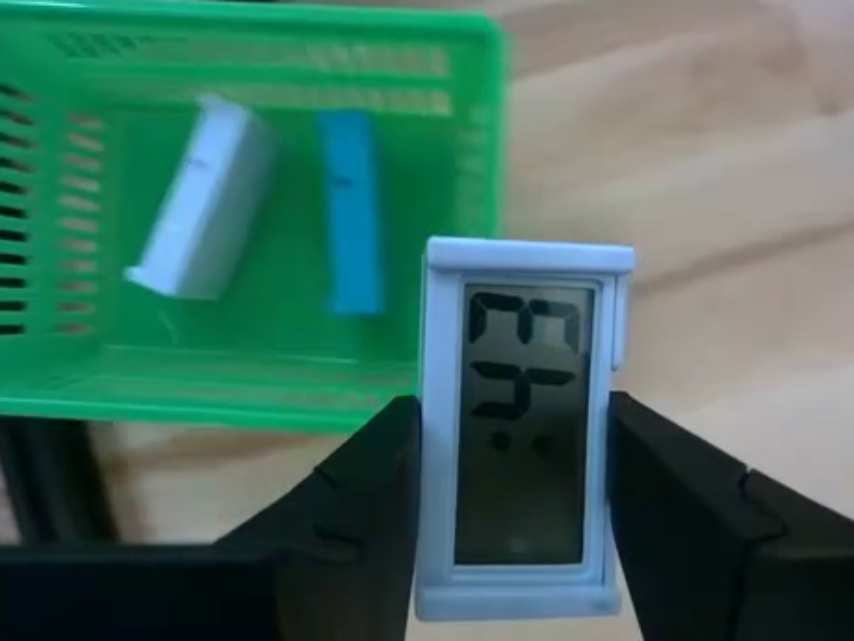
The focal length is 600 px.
Input: I want to know how far the small display near [526, 333] is from the camera. Give it in inches. Reply in plain English.
Output: From where the picture was taken, the small display near [526, 333] is about 3.7 inches away.
Input: What's the grasp width for the small display near [526, 333] (inches)? Reply in plain English.
Output: A grasp on the small display near [526, 333] requires a jaw opening of about 0.8 inches.
Input: Along its longest axis, how long is the small display near [526, 333] (inches)? Reply in plain English.
Output: Tip to tip, the small display near [526, 333] measures about 1.7 inches.
Input: Need depth of the basket near [73, 73] from the camera. Give it in inches. Reply in plain English.
Output: The distance between the lens and the basket near [73, 73] is 7.4 inches.
